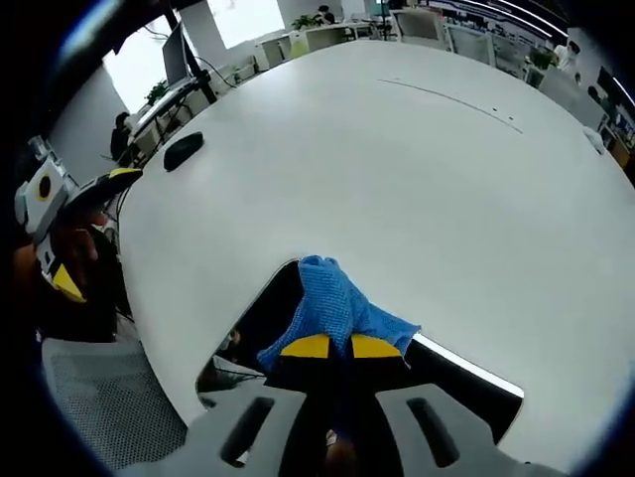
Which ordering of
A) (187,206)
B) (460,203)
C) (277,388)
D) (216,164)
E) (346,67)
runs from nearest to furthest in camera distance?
(277,388)
(460,203)
(187,206)
(216,164)
(346,67)

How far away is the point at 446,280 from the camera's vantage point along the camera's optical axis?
0.134m

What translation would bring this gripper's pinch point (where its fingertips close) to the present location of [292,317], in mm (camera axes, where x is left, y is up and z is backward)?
(36, 1, -13)

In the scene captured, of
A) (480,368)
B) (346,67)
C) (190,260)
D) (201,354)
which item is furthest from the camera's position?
(346,67)

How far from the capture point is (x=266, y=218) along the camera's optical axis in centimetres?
19.4

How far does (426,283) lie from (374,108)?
256 millimetres

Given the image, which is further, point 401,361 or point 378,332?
point 378,332

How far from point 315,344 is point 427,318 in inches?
3.26

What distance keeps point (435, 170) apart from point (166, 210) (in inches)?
14.44

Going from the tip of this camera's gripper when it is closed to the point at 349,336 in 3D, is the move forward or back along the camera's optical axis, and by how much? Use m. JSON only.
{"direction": "back", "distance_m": 0.031}

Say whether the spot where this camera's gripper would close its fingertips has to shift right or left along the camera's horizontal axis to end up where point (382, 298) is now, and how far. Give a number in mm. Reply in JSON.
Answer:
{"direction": "right", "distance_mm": 27}

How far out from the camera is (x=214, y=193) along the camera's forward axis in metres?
0.233

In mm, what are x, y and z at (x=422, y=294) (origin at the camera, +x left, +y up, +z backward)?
(-67, -38, -134)

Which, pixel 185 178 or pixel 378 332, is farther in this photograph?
pixel 185 178

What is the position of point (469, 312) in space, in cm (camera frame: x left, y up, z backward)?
(-10.3, -5.2, -11.9)

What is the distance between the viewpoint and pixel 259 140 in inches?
10.65

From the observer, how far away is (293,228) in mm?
182

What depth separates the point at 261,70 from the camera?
9.896 ft

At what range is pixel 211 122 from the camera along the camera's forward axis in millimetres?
387

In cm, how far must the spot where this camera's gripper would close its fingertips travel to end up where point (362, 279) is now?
3.7

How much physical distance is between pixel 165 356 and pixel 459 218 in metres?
0.317

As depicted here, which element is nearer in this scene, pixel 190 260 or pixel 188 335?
pixel 188 335

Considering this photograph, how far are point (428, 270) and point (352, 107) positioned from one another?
0.260m

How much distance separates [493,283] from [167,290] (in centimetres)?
31.7

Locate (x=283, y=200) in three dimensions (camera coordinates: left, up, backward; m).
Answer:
(0.043, 0.040, -0.200)

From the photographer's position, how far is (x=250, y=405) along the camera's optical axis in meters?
0.048

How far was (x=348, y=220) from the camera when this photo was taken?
17.5 cm
